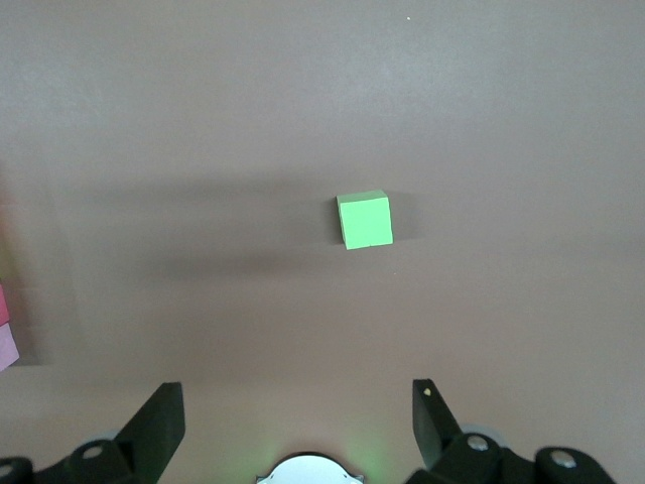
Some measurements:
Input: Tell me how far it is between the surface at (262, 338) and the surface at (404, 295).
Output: 22.3 centimetres
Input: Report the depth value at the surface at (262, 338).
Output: 59.4 centimetres
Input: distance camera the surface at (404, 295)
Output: 57.2 centimetres
